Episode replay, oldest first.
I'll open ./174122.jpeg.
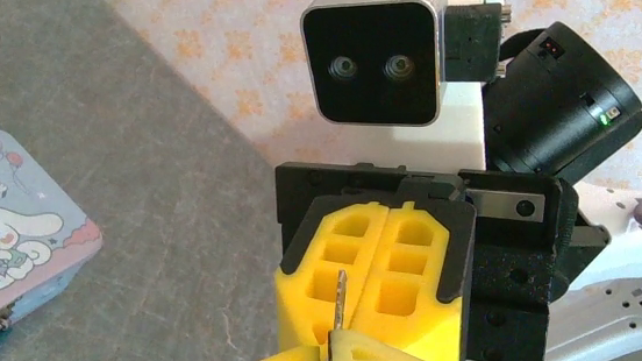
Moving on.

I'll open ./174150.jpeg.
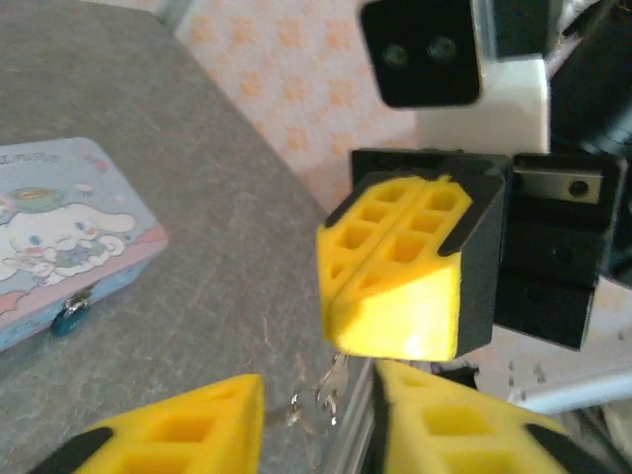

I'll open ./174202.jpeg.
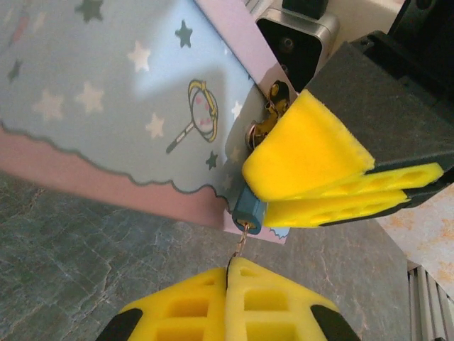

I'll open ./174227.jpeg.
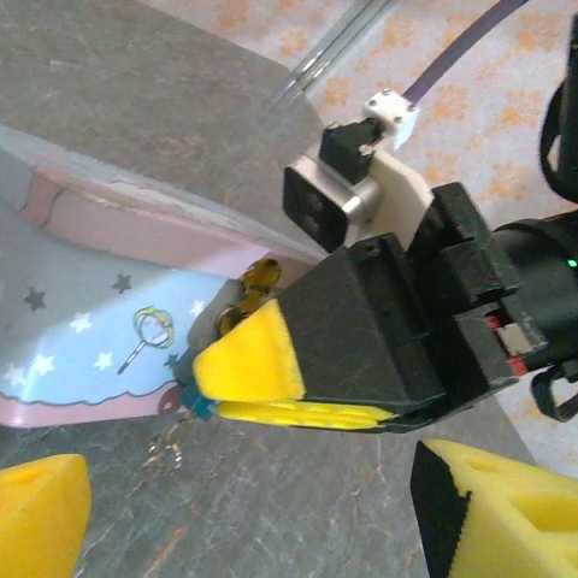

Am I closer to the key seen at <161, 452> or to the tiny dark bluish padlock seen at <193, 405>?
the tiny dark bluish padlock

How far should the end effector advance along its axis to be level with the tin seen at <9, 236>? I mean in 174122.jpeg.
7.6 inches

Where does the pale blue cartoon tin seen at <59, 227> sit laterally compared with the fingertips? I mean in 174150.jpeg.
7.7 inches to the left

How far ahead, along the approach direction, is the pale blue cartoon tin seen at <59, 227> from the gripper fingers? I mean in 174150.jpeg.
7.7 inches

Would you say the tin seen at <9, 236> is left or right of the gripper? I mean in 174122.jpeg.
left

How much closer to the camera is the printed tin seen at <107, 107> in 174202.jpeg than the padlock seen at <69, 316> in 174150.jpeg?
9.7 inches

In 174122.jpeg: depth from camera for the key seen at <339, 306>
4.2 inches

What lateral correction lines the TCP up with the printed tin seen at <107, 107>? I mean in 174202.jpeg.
1.0 inches to the left

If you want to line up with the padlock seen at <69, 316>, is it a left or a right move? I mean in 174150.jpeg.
left

